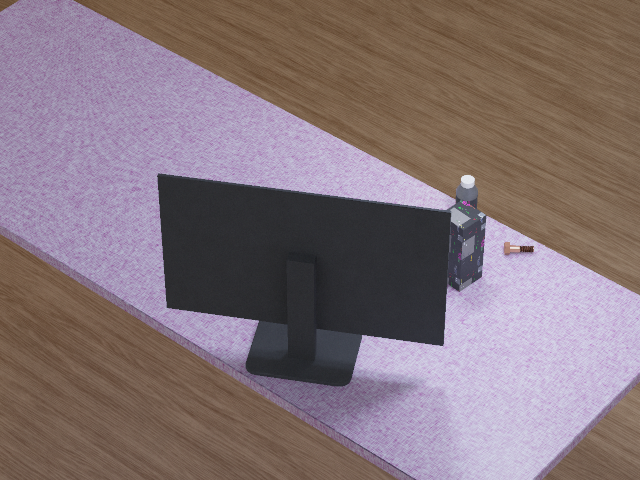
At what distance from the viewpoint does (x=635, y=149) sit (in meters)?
5.662

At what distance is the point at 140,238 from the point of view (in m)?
4.357

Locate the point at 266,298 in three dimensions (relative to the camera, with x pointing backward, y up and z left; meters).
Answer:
(-4.006, -0.118, 0.108)

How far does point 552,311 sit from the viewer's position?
4.184 metres

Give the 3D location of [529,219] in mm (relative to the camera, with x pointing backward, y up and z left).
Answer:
(-5435, 56, -575)

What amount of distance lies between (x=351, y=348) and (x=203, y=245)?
393 millimetres

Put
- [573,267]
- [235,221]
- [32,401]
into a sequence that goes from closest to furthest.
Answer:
[235,221] < [573,267] < [32,401]

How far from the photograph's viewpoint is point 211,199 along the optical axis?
3857mm

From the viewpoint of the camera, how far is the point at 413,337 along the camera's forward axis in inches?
157.37

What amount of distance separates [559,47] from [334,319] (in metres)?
2.264

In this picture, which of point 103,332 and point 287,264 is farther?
point 103,332

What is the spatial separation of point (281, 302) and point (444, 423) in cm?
40.8

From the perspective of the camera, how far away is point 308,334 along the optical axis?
4.012 meters

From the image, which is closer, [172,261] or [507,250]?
[172,261]

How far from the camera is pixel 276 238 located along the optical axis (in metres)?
3.892

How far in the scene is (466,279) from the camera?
166.21 inches

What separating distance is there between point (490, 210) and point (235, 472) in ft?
3.840

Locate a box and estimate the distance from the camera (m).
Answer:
(466,245), 4.150 m
